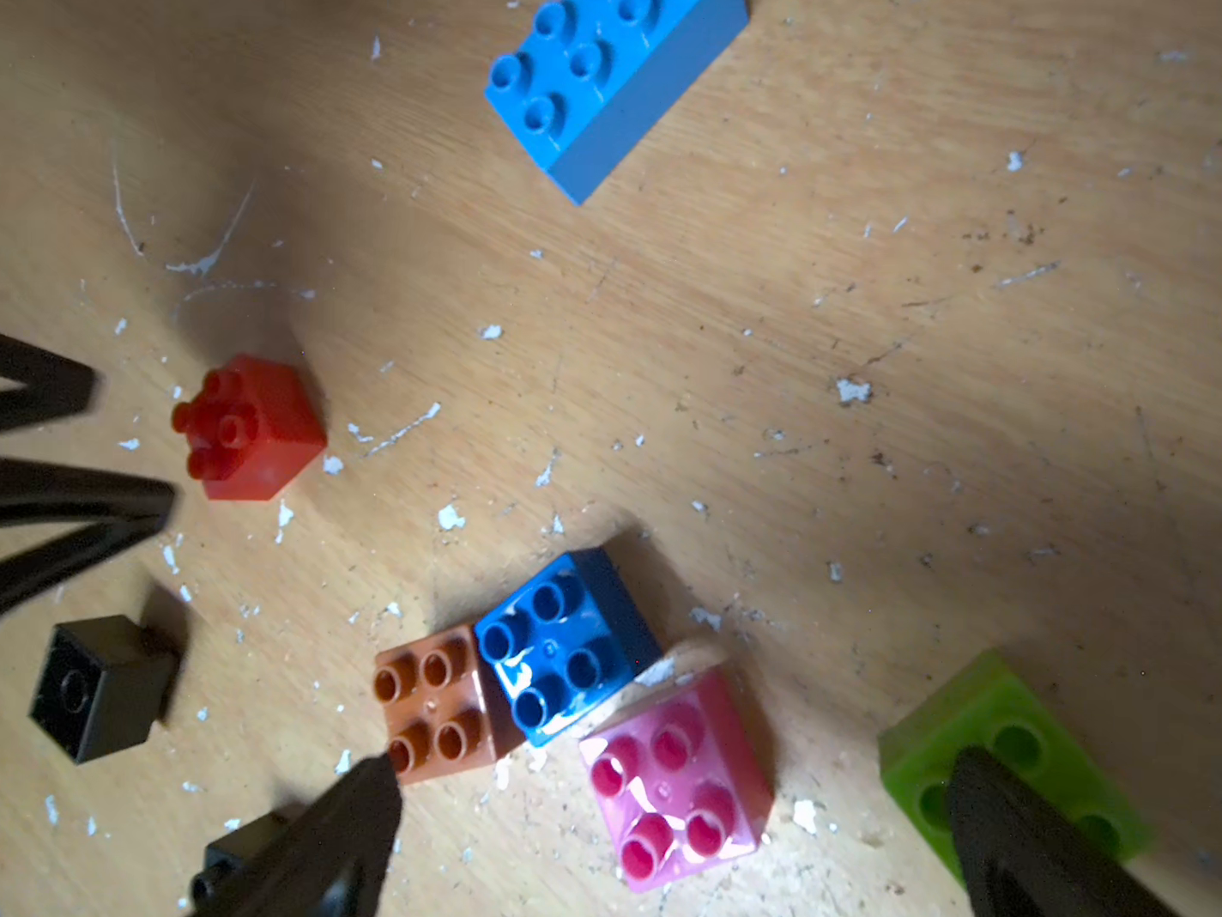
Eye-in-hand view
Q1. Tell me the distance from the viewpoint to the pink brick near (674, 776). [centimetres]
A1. roughly 12.2 cm

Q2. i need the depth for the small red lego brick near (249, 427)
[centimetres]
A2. roughly 17.2 cm

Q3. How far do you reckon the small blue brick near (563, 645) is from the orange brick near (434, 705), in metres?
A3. roughly 0.039 m

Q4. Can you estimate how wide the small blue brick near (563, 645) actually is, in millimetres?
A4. roughly 37 mm

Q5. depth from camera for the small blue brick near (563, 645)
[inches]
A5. roughly 5.3 in

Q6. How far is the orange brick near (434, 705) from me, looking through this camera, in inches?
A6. roughly 5.7 in

